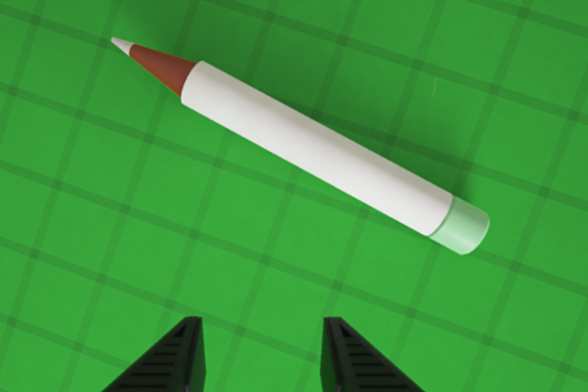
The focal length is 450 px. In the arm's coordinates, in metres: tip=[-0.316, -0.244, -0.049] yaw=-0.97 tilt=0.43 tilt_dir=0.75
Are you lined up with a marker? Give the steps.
Marker: pixel (317, 149)
Where the gripper would land: (270, 309)
Gap right in the picture: about 0.014 m
Gap up in the picture: about 0.049 m
Picture right, in the arm's axes = (cos(yaw), sin(yaw)) = (cos(-0.97), sin(-0.97)) = (0.565, -0.825)
Picture up, in the arm's axes = (-sin(yaw), cos(yaw)) = (0.825, 0.565)
Move = gap right * picture right + gap up * picture up = 0.014 * (0.565, -0.825) + 0.049 * (0.825, 0.565) = (0.048, 0.016) m
New position = tip + move = (-0.316, -0.244) + (0.048, 0.016) = (-0.268, -0.228) m
Length of the move = sqrt(0.048^2 + 0.016^2) = 0.051 m
Lined up (within 0.02 m)? 0.051 >= 0.02, so no
